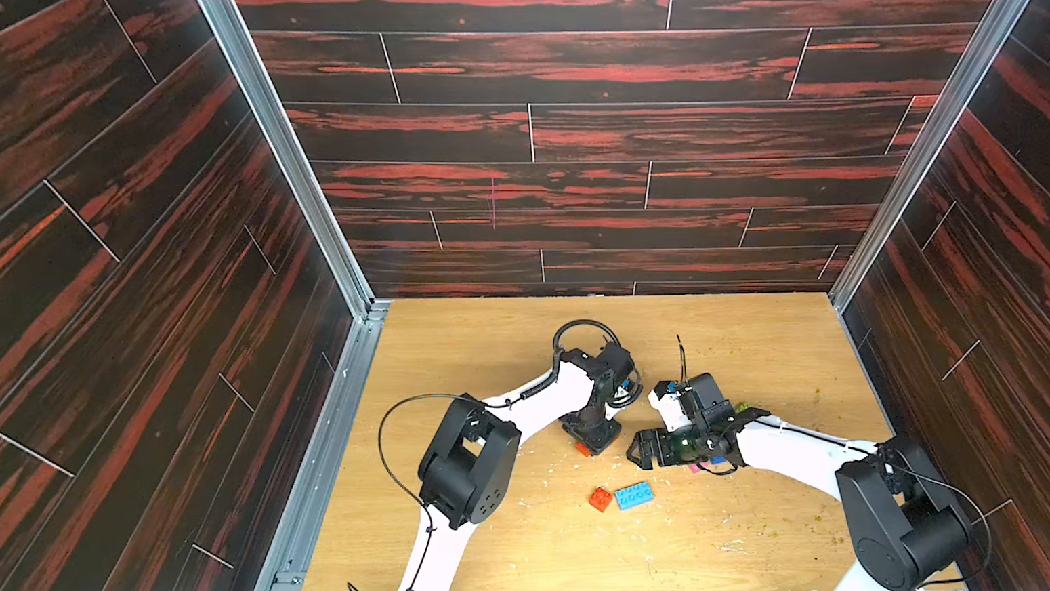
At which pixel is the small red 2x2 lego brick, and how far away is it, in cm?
(599, 498), 90.1 cm
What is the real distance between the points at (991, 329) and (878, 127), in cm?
40.8
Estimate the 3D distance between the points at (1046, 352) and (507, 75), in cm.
91.1
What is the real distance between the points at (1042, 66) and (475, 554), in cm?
114.1
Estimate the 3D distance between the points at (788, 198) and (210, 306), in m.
1.061
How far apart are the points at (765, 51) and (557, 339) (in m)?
0.573
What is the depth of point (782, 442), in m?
0.602
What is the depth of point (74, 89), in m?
0.551
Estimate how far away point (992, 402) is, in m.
0.794
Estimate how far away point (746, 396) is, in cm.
105.1
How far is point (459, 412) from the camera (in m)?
0.573
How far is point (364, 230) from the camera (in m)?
1.087
